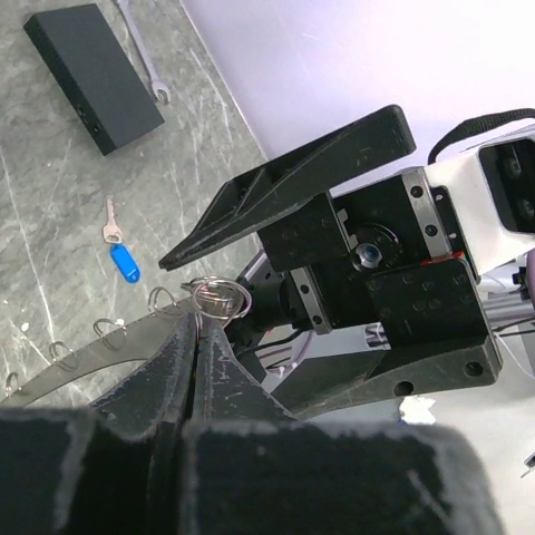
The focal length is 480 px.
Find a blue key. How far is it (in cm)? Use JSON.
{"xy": [129, 270], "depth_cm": 54.3}
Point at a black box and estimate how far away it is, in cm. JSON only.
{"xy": [70, 33], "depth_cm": 52.9}
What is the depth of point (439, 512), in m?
0.030
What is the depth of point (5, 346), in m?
0.423
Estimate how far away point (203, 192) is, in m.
0.675
